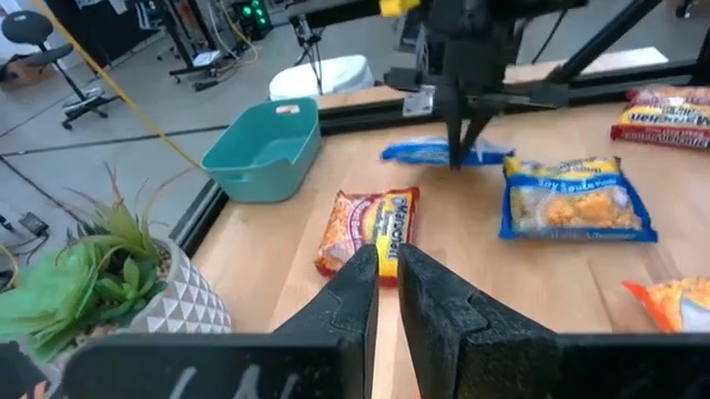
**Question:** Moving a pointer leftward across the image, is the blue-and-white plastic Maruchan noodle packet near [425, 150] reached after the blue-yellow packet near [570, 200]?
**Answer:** Yes

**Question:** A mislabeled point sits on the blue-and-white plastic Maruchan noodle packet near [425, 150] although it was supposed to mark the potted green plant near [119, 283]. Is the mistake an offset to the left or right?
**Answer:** Right

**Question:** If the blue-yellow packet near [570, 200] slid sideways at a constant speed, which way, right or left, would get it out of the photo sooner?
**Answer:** Right

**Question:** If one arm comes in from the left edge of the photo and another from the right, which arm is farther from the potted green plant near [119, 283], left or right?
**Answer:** Right

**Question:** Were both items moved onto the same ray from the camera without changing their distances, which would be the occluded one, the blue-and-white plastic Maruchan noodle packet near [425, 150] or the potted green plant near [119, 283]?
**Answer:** The blue-and-white plastic Maruchan noodle packet

